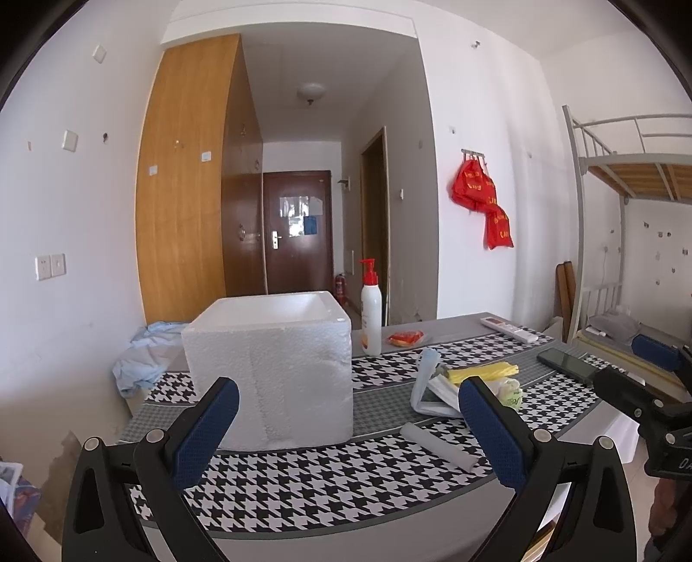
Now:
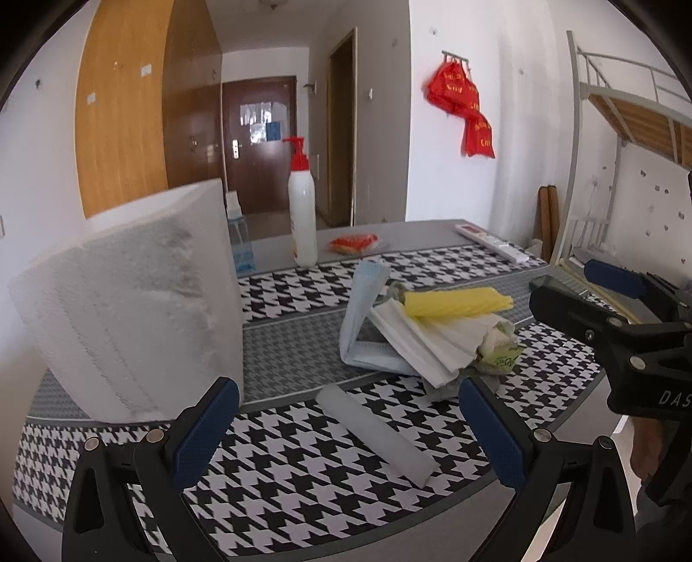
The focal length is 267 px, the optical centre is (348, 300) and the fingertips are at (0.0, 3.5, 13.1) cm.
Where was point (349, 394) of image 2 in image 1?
[420, 428]
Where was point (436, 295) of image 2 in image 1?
[468, 371]
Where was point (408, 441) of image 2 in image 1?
[458, 451]
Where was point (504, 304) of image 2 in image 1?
[512, 371]
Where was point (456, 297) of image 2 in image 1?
[482, 370]
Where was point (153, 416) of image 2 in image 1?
[283, 444]
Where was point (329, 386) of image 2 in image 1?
[406, 425]
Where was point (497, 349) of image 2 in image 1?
[507, 395]
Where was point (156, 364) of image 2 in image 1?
[309, 405]
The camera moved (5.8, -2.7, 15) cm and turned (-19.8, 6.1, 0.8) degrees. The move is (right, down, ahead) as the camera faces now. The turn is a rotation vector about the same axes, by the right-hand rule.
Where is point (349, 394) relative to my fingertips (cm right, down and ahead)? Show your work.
In image 1: (420, 428)
Lens distortion: too large to triangulate
Estimated depth ≈ 20.7 cm
Right of the camera ≈ 0.1 cm
Down from the camera ≈ 7.6 cm
From the fingertips = (right, down, depth) - fingertips = (0.1, 7.6, 20.7) - (0.0, 3.5, 13.1) = (0.1, 4.1, 7.6) cm
Would the fingertips close on that exact spot? no
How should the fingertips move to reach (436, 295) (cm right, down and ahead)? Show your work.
In image 1: (468, 371)
Lens distortion: too large to triangulate
Estimated depth ≈ 27.7 cm
Right of the camera ≈ 9.5 cm
Down from the camera ≈ -0.6 cm
From the fingertips = (right, down, depth) - fingertips = (9.5, -0.6, 27.7) - (0.0, 3.5, 13.1) = (9.5, -4.1, 14.6) cm
Would the fingertips close on that exact spot? no
